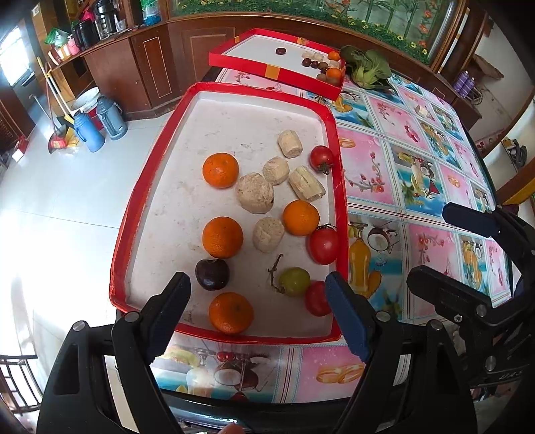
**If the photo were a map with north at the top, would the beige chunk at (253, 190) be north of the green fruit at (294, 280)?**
yes

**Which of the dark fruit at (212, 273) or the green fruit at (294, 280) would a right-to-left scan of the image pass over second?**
the dark fruit

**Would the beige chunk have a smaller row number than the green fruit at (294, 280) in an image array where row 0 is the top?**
yes

